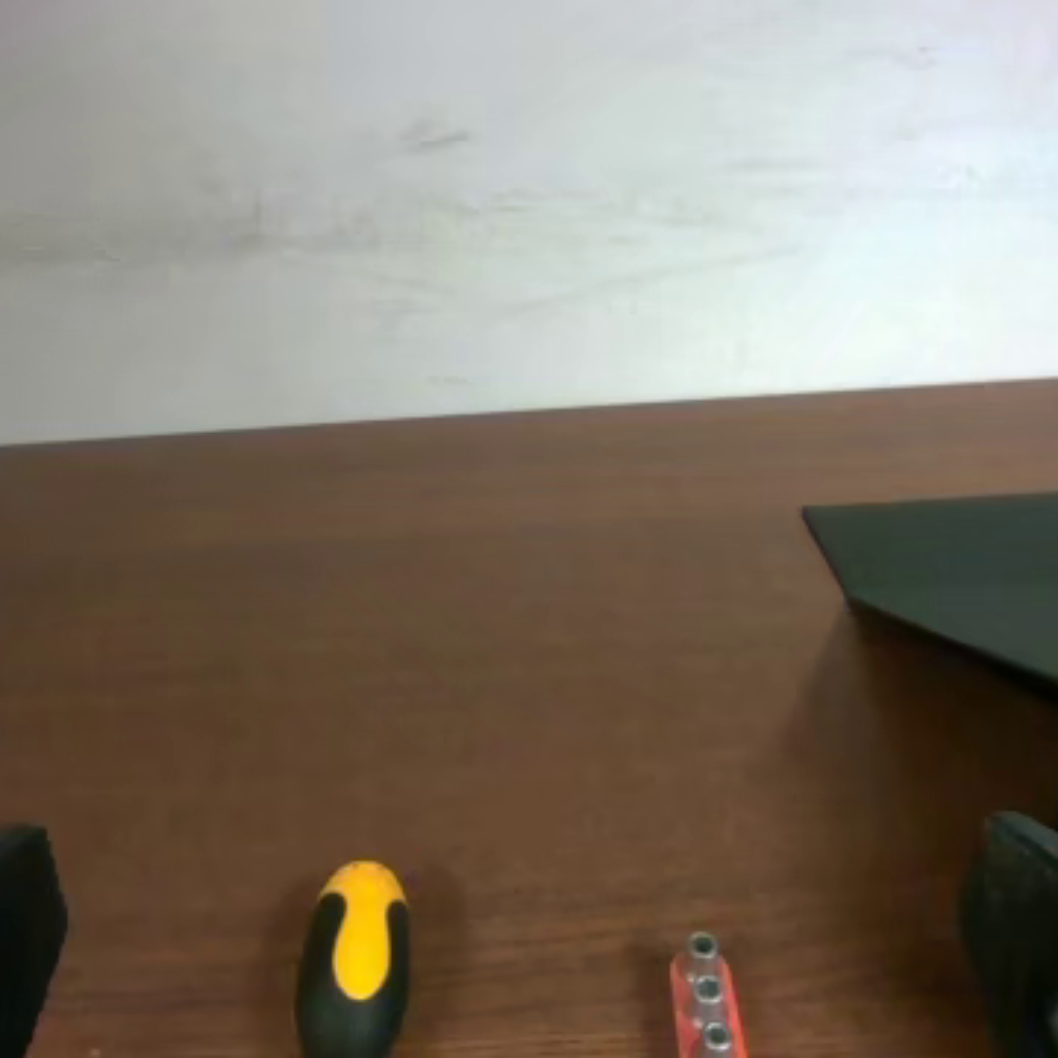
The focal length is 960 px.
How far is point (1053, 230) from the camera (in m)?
0.578
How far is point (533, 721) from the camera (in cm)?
36.6
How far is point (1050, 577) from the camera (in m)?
0.430
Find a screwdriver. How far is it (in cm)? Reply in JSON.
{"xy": [354, 968], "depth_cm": 24.4}
